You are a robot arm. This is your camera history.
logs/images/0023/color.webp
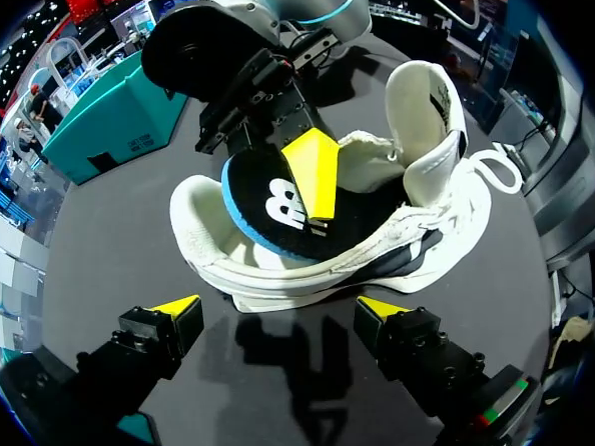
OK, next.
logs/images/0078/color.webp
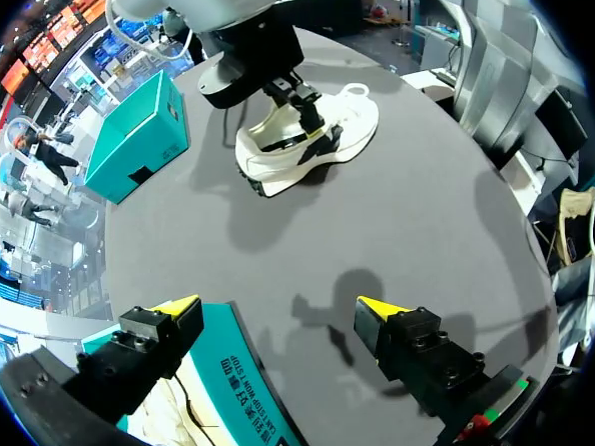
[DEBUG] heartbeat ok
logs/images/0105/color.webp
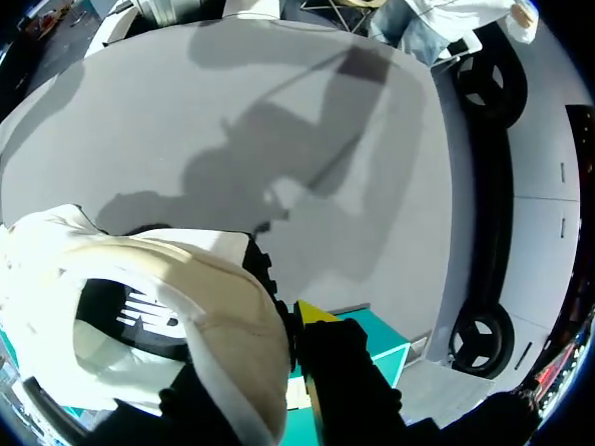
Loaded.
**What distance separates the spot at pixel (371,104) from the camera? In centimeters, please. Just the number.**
36.3

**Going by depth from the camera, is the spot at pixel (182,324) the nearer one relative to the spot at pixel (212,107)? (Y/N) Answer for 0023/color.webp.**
Y

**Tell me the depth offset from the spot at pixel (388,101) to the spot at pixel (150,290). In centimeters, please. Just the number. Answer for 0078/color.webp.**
-6.2

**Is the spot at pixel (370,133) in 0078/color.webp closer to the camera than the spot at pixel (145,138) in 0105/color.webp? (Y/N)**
N

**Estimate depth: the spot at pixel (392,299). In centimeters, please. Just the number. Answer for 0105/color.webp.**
41.4

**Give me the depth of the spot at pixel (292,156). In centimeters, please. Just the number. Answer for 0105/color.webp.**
33.4

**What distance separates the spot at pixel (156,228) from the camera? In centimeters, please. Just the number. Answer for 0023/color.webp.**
22.0

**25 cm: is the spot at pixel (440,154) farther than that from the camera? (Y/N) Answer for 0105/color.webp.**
Y

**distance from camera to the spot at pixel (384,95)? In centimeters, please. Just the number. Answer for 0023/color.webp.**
31.6

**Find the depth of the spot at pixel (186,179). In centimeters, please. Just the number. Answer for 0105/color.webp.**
29.4

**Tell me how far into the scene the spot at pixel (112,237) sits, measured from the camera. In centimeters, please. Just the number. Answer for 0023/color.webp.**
21.8

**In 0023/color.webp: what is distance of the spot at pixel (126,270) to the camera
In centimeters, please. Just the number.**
19.7

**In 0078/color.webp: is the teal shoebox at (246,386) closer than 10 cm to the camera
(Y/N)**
N

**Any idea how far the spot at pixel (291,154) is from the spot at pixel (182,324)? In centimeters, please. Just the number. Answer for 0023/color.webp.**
9.3

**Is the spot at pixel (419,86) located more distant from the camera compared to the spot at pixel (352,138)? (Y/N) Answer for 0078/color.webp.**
Y

